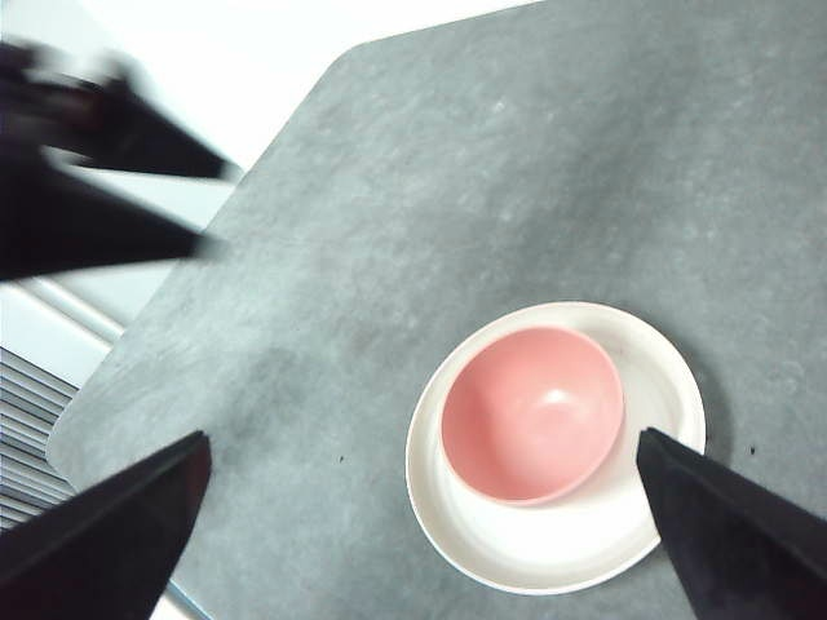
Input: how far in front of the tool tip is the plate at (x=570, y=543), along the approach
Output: 17.4 cm in the pointing direction.
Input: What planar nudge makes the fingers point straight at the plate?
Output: 8.8 cm right and 18.9 cm down to line up with the plate.
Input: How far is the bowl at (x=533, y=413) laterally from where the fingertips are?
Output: Maybe 7.7 cm right.
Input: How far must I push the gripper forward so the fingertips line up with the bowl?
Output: Estimated 25.4 cm.
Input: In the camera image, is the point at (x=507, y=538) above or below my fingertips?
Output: In the camera image, the point at (x=507, y=538) is below the fingertips.
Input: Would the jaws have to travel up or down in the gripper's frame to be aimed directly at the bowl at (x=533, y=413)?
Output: For pointing at the bowl at (x=533, y=413), the required vertical shift in the end effector's frame is down.
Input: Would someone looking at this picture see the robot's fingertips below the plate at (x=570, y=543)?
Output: No.
